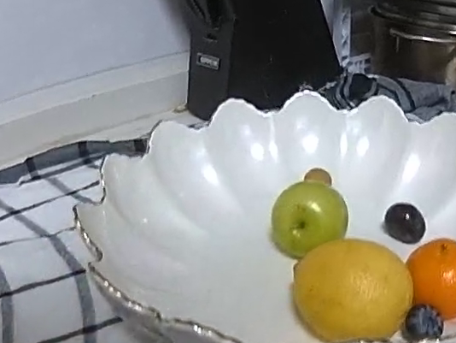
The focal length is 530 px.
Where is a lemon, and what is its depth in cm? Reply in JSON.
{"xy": [353, 291], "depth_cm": 24.6}
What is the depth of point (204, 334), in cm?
19.6
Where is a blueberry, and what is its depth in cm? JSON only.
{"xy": [422, 321], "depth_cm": 26.3}
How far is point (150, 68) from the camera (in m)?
0.577
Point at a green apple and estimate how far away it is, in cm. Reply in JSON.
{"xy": [309, 218], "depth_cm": 31.9}
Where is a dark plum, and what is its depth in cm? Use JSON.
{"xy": [405, 222], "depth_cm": 34.3}
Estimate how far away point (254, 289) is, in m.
0.319
